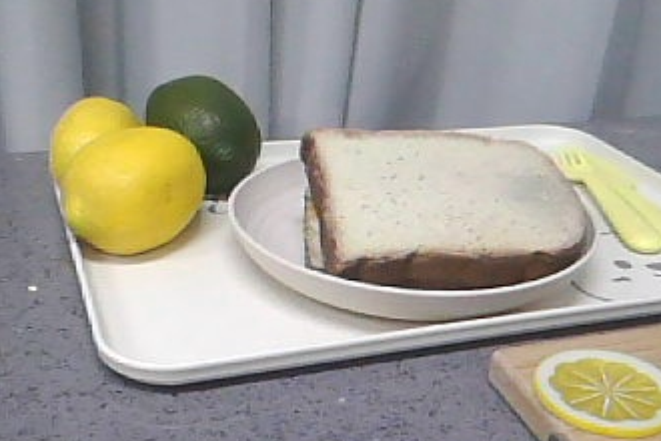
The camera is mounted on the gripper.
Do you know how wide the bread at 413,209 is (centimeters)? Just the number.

14.3

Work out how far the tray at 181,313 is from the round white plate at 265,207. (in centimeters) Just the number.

12.0

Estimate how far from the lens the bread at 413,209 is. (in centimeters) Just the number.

48.6

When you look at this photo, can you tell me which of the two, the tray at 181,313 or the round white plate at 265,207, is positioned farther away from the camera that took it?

round white plate

